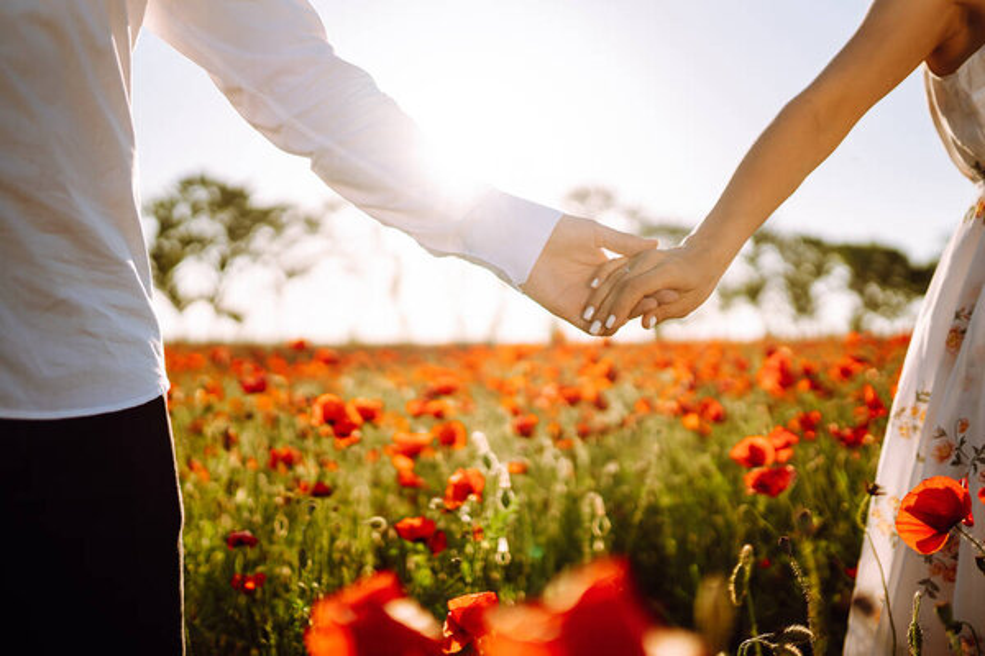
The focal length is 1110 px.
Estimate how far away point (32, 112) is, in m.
0.846
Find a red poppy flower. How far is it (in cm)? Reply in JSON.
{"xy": [931, 514], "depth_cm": 95.3}
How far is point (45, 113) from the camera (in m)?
0.851
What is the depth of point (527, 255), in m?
1.163
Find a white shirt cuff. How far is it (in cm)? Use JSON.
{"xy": [508, 235], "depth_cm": 115.7}
